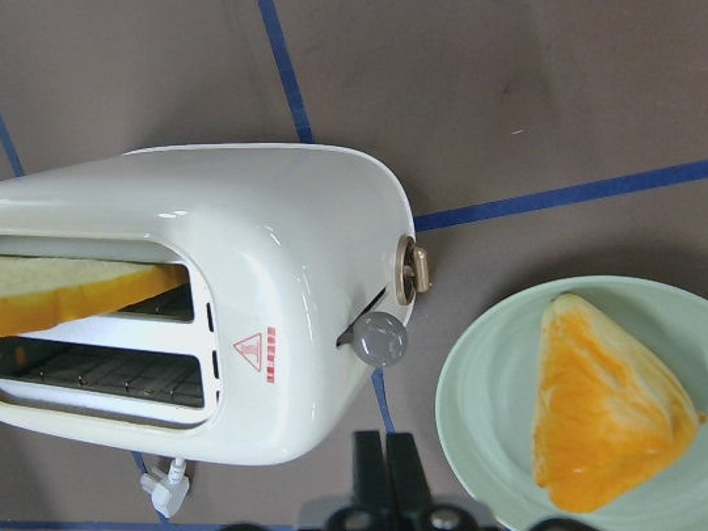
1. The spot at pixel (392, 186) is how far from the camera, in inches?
Somewhere near 13.7in.
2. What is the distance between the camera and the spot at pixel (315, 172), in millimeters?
297mm.
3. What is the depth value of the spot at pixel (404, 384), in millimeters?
Close to 429mm.
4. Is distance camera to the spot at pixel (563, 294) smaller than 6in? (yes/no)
no
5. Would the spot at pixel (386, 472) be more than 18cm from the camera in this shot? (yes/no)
no
